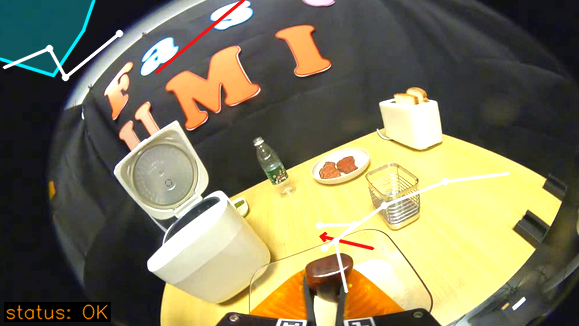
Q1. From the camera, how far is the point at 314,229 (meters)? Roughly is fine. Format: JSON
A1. {"value_m": 0.38}

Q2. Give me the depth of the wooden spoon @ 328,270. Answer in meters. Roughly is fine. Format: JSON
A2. {"value_m": 0.10}

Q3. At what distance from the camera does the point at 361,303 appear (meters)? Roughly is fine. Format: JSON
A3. {"value_m": 0.07}

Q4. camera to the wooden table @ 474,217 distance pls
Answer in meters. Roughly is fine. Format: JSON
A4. {"value_m": 0.19}

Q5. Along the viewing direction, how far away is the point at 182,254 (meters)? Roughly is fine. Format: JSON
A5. {"value_m": 0.22}

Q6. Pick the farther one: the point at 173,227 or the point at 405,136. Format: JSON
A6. {"value": "point at 405,136"}

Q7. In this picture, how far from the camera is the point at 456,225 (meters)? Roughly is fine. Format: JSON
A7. {"value_m": 0.20}

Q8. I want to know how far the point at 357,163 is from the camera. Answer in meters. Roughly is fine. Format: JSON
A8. {"value_m": 0.56}

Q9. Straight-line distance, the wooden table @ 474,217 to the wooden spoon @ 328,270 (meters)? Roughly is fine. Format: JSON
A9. {"value_m": 0.31}

